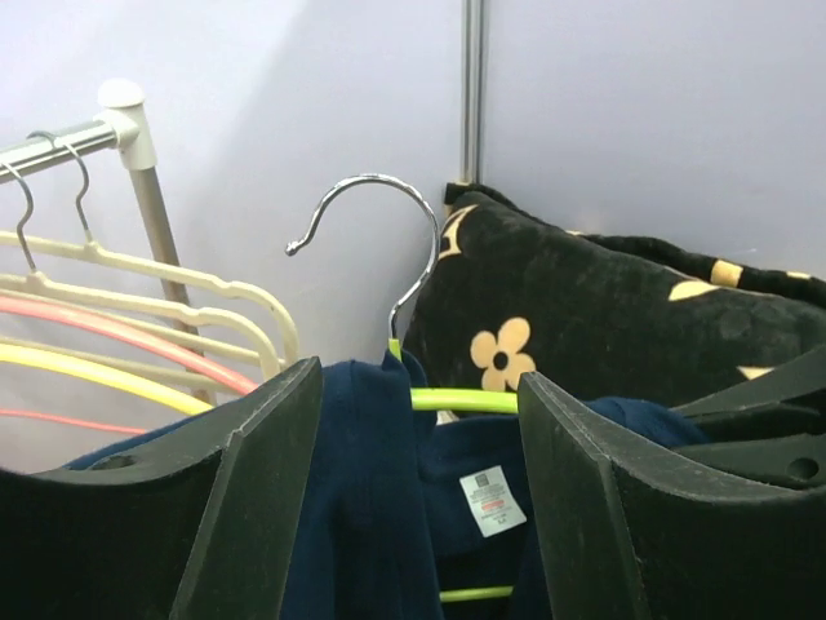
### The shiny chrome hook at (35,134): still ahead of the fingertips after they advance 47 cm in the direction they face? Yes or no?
no

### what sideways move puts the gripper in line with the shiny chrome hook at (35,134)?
left by 26.1 cm

